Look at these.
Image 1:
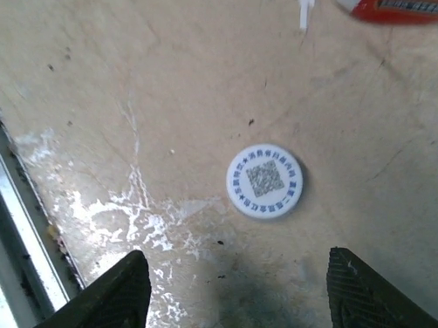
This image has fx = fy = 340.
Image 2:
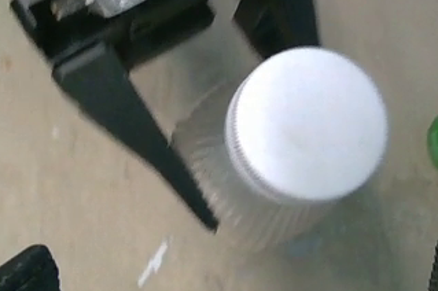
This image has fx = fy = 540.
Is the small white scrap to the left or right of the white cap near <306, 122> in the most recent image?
left
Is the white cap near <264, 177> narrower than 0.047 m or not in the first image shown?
yes
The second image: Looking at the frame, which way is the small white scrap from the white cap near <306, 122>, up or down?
down
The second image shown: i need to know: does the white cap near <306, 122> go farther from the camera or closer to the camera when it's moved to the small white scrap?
farther
